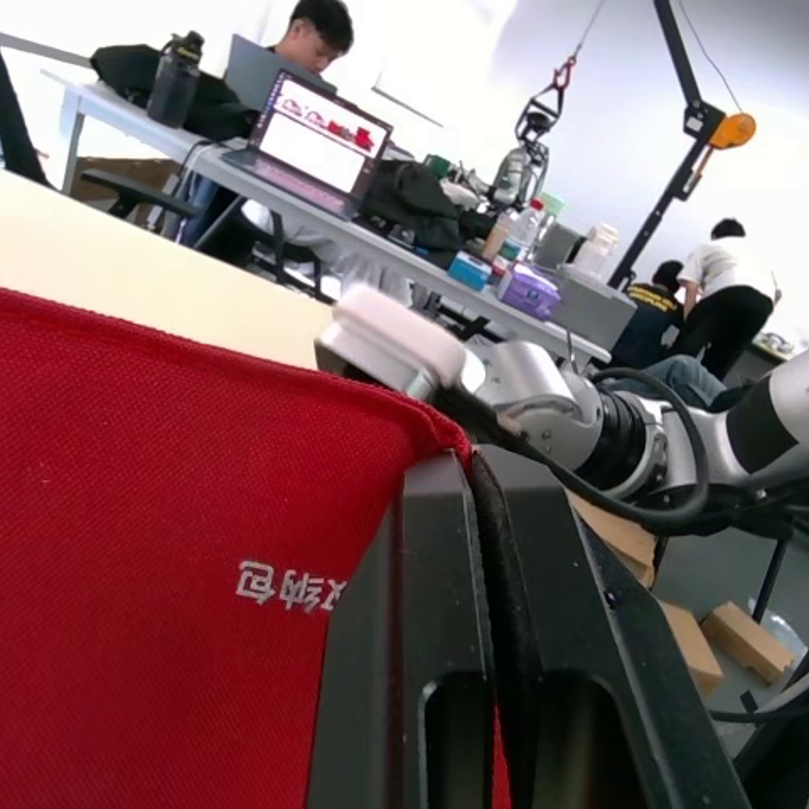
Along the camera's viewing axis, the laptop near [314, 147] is 146 cm out.
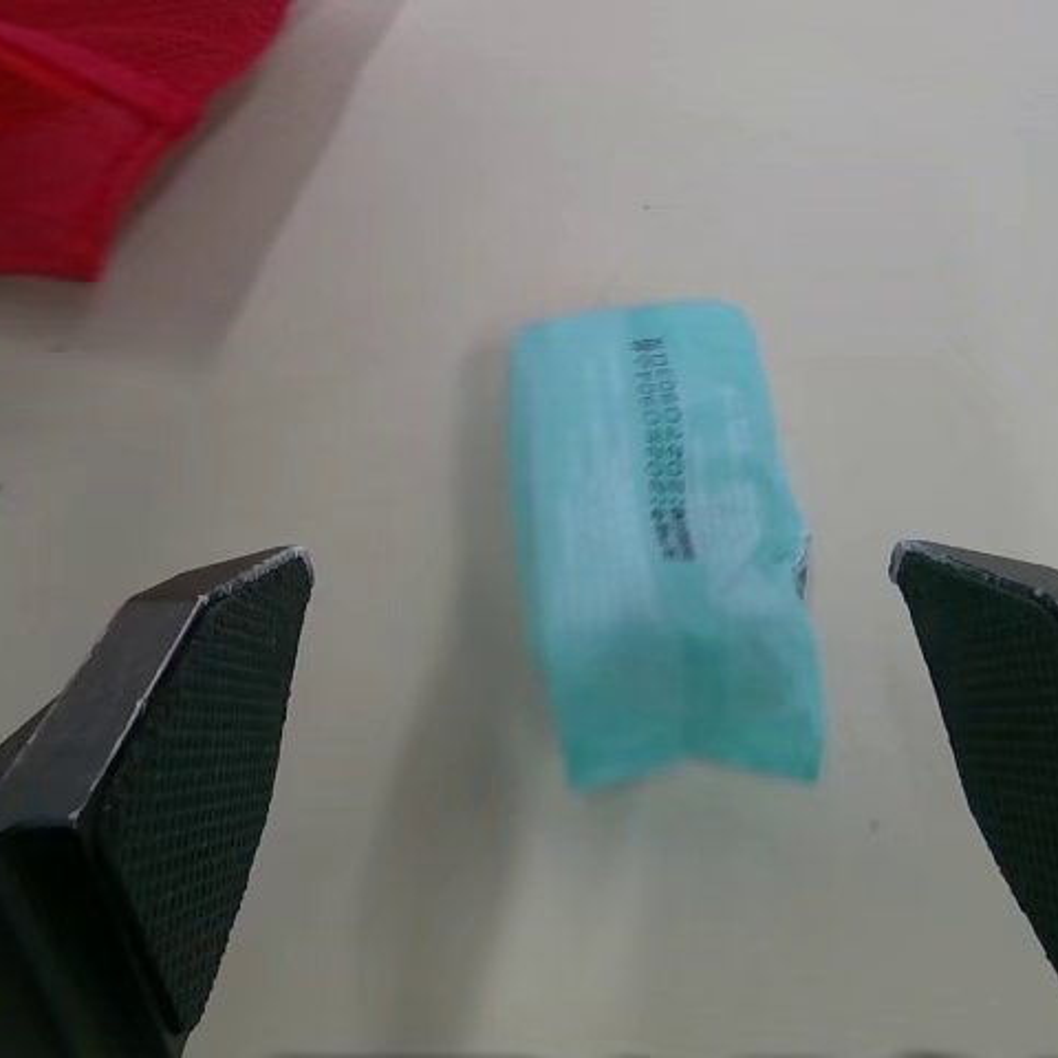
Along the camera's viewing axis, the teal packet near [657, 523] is 14 cm out.
